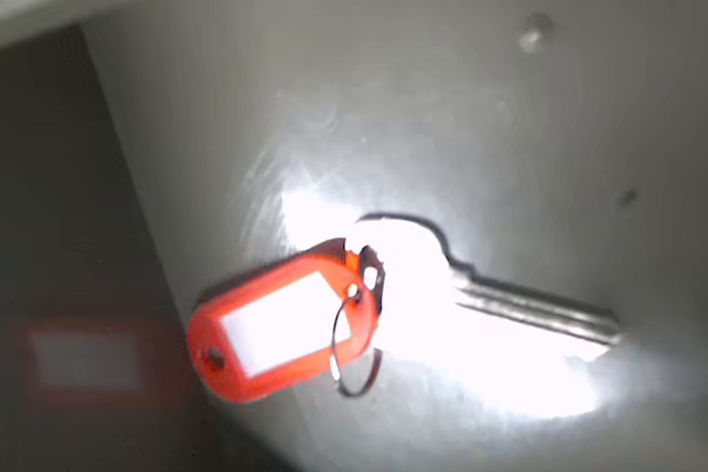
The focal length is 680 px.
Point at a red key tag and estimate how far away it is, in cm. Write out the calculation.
Location: (272, 332)
Endpoints: (266, 270), (314, 375)
Apparent span = √((314 − 266)² + (375 − 270)²) = 115 px
Actual span ≈ 2.3 cm
Depth = focal length × actual span ÷ apparent span = 680 × 2.3 ÷ 115 = 13.6 cm
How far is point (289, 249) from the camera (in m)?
0.14
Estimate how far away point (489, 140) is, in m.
0.12
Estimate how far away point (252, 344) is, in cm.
14.3
